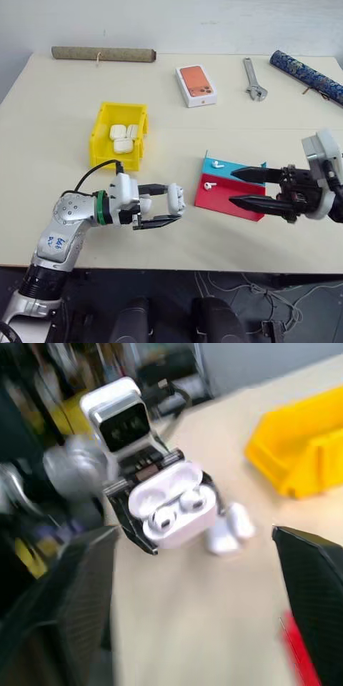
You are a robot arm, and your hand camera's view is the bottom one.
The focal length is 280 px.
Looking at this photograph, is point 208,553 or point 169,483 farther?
point 208,553

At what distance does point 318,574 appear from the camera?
70 mm

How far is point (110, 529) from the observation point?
0.304 ft

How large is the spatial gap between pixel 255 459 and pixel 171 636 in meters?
0.247

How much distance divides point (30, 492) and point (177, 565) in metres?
0.190

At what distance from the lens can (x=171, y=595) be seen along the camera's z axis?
0.281 metres

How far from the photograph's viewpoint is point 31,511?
33.3cm

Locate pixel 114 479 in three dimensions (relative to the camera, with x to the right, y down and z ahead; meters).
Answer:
(-0.050, -0.031, 0.251)

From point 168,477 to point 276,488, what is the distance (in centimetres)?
17.1

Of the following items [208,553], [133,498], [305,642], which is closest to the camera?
[305,642]

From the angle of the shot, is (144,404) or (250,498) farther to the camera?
(250,498)

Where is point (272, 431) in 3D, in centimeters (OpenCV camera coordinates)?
(14.5, -11.8, 39.6)

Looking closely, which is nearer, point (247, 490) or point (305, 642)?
point (305, 642)

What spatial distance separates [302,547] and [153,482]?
142mm

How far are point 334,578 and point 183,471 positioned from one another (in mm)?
159

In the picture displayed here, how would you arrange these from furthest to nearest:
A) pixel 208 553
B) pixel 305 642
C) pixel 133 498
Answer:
1. pixel 208 553
2. pixel 133 498
3. pixel 305 642

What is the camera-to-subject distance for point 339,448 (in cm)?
30.2

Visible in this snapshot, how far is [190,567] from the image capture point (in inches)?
11.90

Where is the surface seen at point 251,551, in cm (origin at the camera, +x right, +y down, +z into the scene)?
(8.6, 3.9, 29.8)

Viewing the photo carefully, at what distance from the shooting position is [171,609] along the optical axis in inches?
10.57

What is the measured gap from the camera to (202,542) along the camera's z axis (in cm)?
32.5

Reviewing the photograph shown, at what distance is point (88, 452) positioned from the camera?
32.4 cm

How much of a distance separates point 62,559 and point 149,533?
0.417 feet
